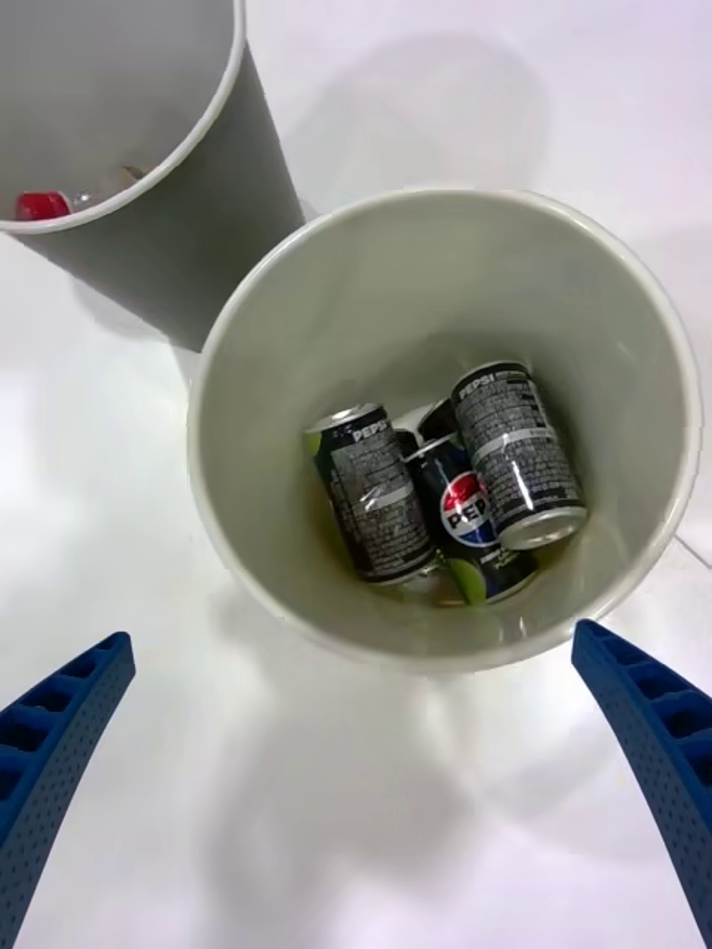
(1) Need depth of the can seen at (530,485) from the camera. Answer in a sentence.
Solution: Judging by eye, the can seen at (530,485) is 309 mm from the camera.
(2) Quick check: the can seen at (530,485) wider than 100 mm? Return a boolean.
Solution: false
